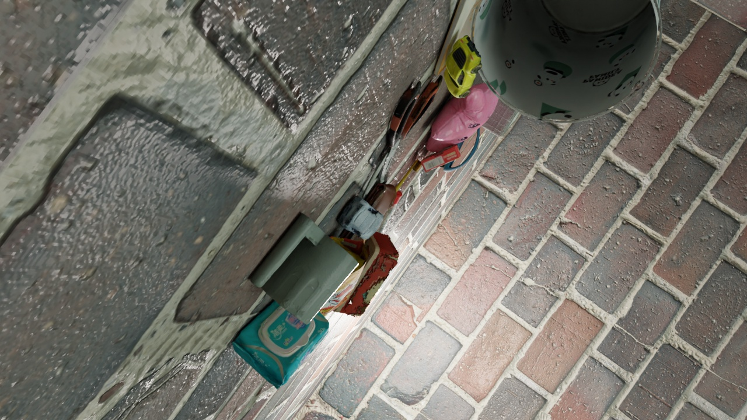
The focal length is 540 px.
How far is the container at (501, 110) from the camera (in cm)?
108.3
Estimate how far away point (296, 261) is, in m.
0.634
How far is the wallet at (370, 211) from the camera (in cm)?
94.9
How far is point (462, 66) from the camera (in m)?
0.722
